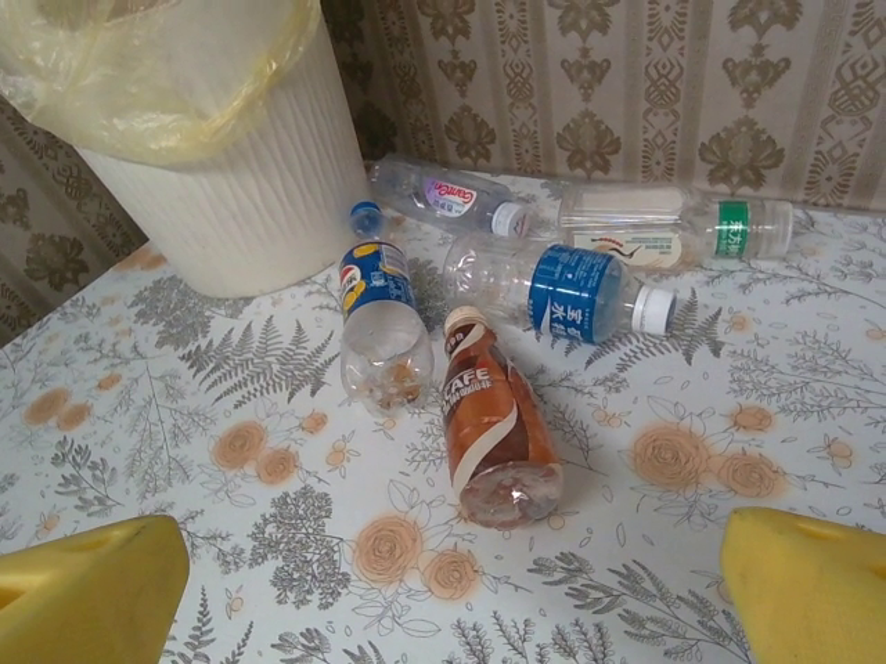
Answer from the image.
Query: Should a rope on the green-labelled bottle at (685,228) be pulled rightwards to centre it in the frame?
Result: no
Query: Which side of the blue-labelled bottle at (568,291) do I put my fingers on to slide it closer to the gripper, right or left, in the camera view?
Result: right
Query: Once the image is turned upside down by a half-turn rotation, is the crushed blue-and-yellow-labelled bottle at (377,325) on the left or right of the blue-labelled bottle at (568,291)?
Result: right
